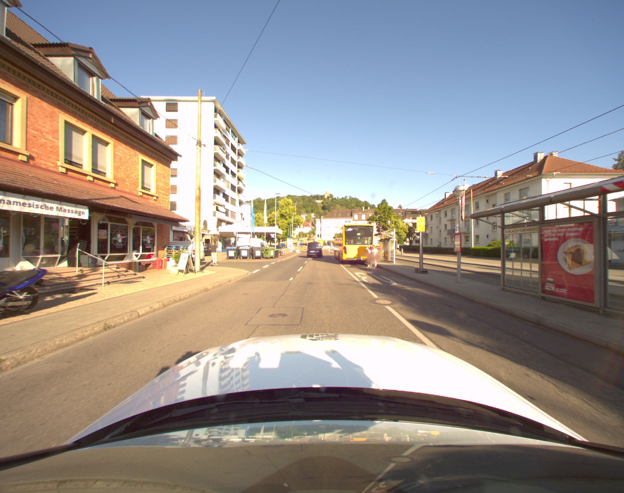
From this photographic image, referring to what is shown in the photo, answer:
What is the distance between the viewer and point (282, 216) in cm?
6268

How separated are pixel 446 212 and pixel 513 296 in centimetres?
5063

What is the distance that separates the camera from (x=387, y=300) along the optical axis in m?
6.56

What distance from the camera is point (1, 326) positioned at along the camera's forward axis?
4.23 m

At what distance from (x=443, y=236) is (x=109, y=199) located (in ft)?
183

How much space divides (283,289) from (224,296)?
6.60ft

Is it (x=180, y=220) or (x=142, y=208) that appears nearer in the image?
(x=142, y=208)

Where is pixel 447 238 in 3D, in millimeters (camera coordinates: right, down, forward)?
(28106, -1379, 49995)

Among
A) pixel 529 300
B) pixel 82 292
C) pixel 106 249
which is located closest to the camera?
pixel 529 300

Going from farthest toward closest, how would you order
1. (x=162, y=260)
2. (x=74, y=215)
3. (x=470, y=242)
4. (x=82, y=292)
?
(x=470, y=242), (x=162, y=260), (x=74, y=215), (x=82, y=292)

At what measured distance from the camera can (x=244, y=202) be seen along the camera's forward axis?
171 ft

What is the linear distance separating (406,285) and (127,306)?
28.8ft

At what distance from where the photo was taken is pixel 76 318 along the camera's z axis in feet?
15.7

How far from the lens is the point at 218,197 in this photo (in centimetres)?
3844

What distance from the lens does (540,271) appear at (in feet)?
20.2

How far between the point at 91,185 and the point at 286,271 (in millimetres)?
10075

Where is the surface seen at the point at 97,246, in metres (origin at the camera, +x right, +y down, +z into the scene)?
(-10.13, 0.06, 10.82)

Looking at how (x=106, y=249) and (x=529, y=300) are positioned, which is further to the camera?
(x=106, y=249)

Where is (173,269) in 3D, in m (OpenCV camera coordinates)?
(-7.51, 1.29, 12.25)

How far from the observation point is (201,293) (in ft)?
27.2

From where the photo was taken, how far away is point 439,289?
827 centimetres

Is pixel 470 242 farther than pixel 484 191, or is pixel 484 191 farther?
pixel 470 242

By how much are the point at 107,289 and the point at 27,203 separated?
3.28 m
